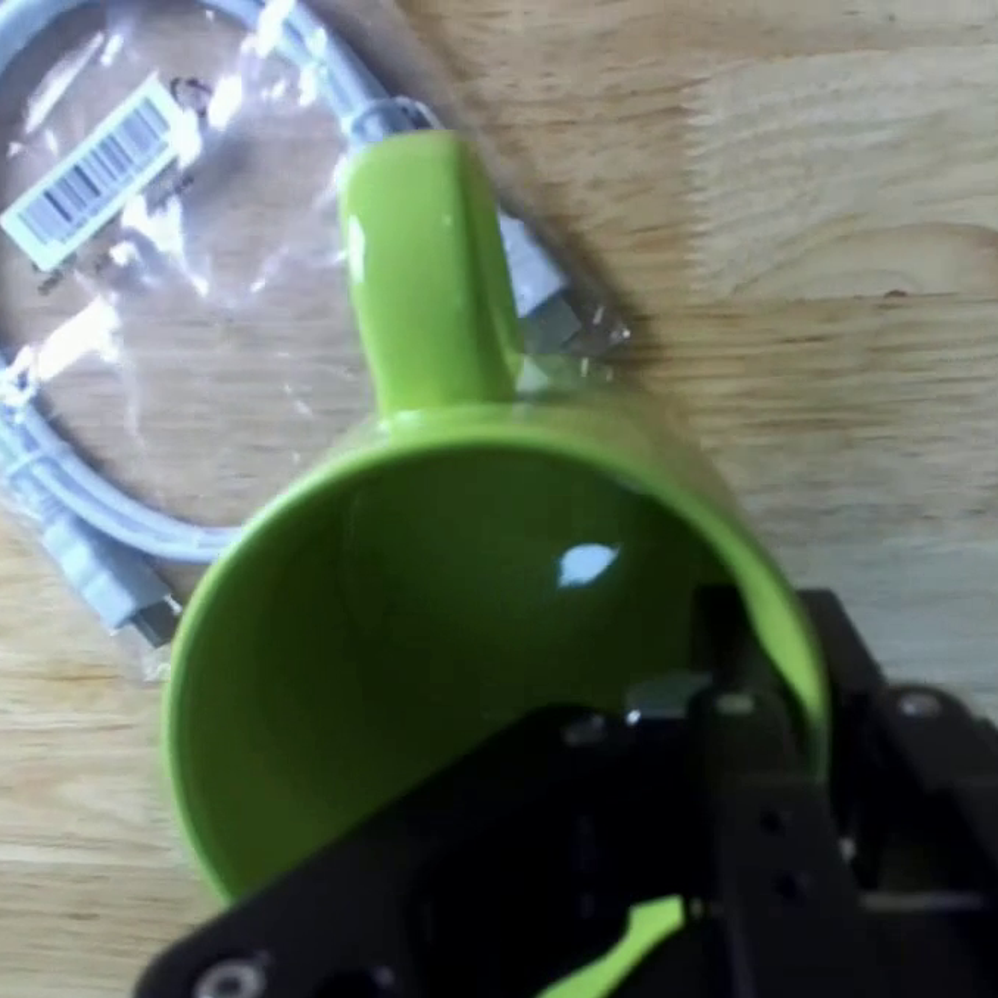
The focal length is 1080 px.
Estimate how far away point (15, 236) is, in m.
0.247
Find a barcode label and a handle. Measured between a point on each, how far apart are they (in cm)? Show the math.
Barcode label: pixel (122, 156), depth ≈ 24.1 cm
Handle: pixel (430, 284), depth ≈ 14.2 cm
Offset in the image plane ≈ 9.7 cm
Depth offset = 24.1 - 14.2 = 9.9 cm
Distance = sqrt(offset in the image plane^2 + depth offset^2) = sqrt(9.7^2 + 9.9^2) = 13.9 cm
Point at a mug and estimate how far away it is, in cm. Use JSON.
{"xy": [457, 586], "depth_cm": 21.8}
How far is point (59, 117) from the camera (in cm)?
24.8
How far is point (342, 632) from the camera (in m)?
0.201
